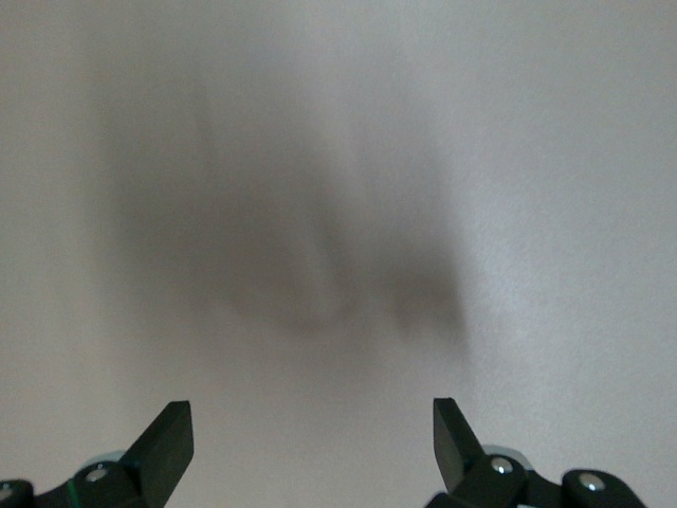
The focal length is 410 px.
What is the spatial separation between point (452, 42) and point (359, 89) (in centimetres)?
5.7

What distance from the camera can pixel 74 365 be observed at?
0.276 m

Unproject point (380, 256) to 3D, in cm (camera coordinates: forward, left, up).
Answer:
(23.5, -2.2, -0.1)

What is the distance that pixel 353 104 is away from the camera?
0.238 metres

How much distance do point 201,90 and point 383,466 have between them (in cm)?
25.3

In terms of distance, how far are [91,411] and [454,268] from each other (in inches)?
10.07

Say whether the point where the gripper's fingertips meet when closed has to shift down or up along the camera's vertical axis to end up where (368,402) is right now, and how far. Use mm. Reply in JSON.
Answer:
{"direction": "down", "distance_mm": 25}

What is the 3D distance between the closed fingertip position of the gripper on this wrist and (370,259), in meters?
0.096

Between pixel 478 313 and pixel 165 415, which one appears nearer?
pixel 165 415

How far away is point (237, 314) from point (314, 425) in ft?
0.267

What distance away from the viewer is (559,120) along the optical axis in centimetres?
21.6

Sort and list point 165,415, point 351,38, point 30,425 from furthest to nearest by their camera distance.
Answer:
point 30,425 > point 351,38 > point 165,415

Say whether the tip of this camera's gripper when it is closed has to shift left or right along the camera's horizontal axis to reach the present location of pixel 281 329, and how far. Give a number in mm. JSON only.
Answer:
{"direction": "left", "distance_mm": 25}

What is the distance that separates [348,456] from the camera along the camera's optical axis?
9.39 inches

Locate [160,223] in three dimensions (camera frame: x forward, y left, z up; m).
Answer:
(0.263, 0.117, 0.021)

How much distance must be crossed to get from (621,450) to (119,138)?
0.348m

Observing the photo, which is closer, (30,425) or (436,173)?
(436,173)

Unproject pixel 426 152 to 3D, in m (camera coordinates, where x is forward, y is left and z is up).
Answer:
(0.230, -0.048, 0.058)

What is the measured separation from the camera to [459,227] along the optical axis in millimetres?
226

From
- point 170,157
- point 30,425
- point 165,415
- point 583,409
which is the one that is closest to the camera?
point 165,415

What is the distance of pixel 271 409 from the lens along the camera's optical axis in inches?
9.77

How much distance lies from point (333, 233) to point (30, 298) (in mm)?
222

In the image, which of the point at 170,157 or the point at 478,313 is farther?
the point at 170,157

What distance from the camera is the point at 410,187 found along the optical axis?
0.760 feet

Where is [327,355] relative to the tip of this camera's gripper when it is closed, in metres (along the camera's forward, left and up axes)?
(0.078, -0.003, 0.001)

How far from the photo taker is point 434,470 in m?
0.229

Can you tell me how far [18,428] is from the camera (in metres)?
0.286
